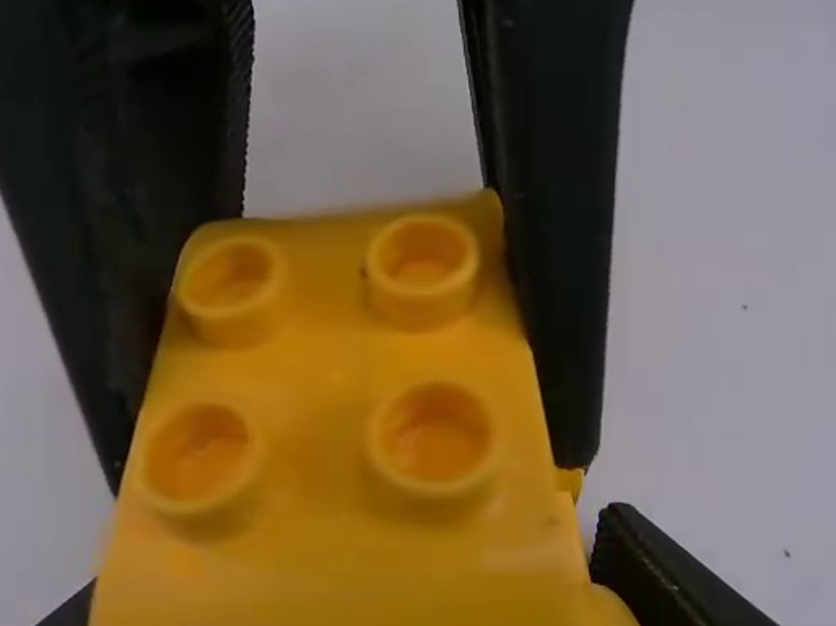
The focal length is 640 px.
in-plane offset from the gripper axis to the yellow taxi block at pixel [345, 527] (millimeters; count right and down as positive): -4, -37
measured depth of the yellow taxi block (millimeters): 48
